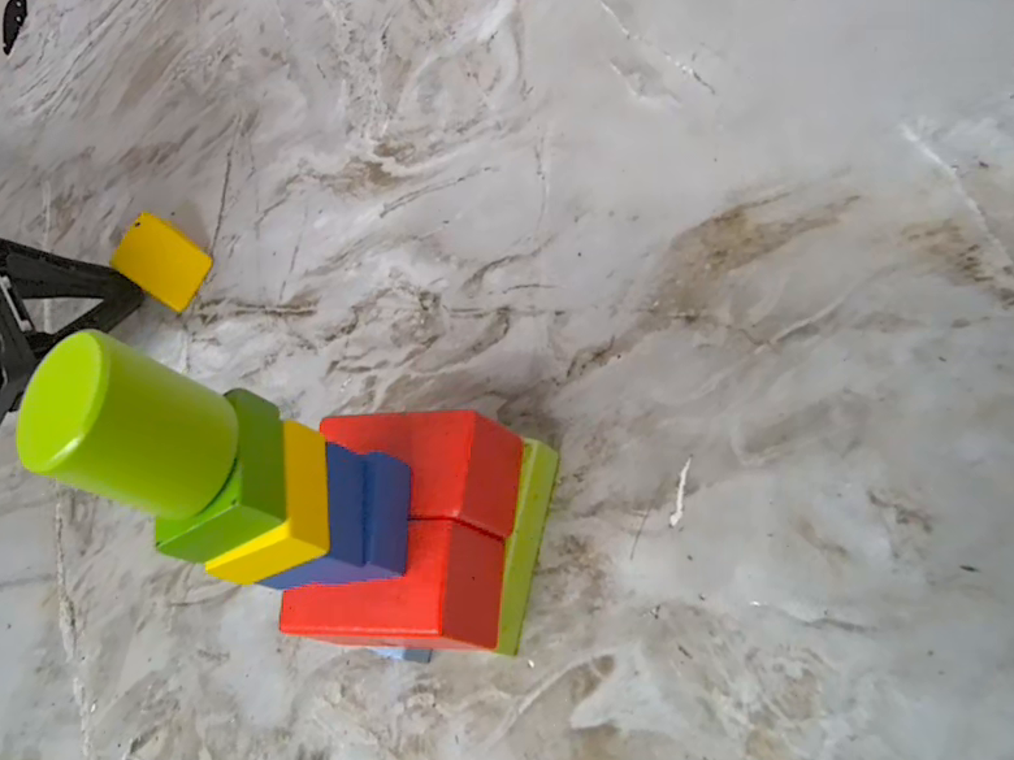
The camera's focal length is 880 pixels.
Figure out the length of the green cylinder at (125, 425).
1.8 inches
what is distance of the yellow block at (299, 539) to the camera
8.2 inches
